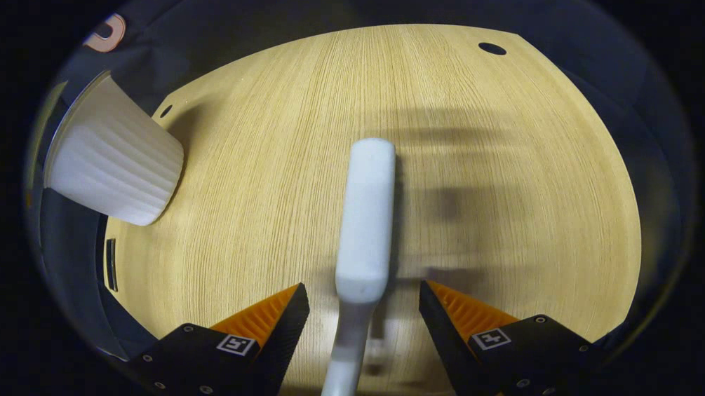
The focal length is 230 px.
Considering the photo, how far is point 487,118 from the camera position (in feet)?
0.638

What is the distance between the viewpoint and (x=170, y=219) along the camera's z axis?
23.7 centimetres

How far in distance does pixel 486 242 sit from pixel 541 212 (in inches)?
2.51

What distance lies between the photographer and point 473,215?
0.532 ft

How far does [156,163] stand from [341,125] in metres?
0.241

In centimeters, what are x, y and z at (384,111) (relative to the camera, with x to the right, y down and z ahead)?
(3.3, -10.3, 22.3)

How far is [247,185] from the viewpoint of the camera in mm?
223

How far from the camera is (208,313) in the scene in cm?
17.6

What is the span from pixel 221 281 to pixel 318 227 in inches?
4.74

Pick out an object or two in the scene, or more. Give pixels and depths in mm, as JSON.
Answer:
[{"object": "broom handle", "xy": [347, 363], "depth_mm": 108}]

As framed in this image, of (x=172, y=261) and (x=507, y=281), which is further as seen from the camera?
(x=172, y=261)

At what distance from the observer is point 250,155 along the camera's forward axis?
0.239 metres

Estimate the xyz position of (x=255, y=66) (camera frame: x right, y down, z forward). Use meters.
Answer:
(-0.178, -0.282, 0.340)

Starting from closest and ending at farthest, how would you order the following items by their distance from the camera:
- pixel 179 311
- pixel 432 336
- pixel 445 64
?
1. pixel 432 336
2. pixel 179 311
3. pixel 445 64

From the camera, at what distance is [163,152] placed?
22.3 cm

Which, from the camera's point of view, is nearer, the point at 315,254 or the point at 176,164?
the point at 315,254

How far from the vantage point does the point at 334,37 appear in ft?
1.068

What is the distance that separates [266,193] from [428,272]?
6.52 inches
